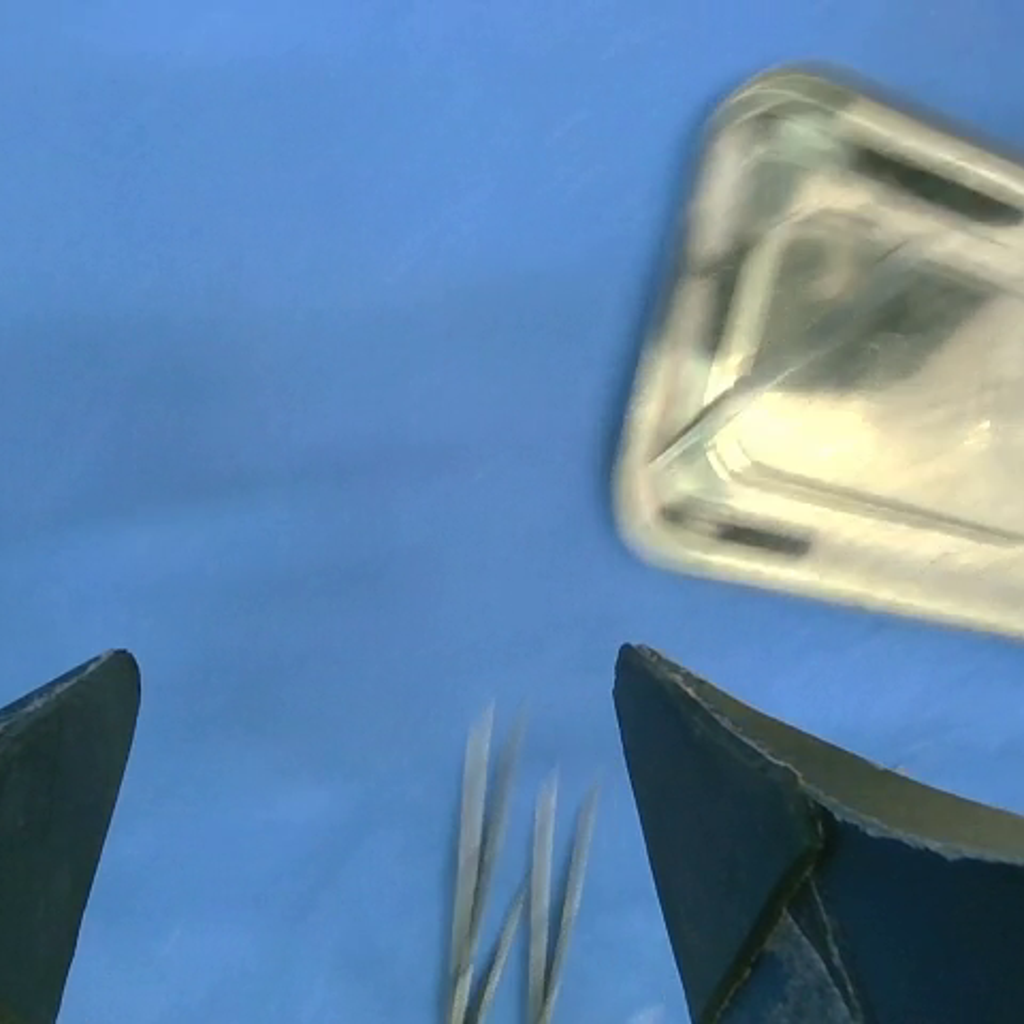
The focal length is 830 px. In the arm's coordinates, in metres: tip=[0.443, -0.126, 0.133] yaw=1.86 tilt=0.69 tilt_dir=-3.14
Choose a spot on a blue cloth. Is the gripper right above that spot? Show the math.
Blue cloth: pixel (193, 336)
Spot straight below the gripper: (309, 537)
Gap right in the image ≈ -0.031 m
Gap up in the image ≈ 0.059 m
Image right, in the arm's axes = (cos(yaw), sin(yaw)) = (cos(1.86), sin(1.86)) = (-0.285, 0.958)
Image up, in the arm's axes = (-sin(yaw), cos(yaw)) = (-0.958, -0.285)
Move = gap right · image right + gap up · image up = -0.031 · (-0.285, 0.958) + 0.059 · (-0.958, -0.285) = (-0.048, -0.047) m
New position = tip + move = (0.443, -0.126) + (-0.048, -0.047) = (0.395, -0.173) m
Distance to move = √((-0.048)² + (-0.047)²) = 0.067 m
Lined up (within 0.02 m)? 0.067 ≥ 0.02, so no
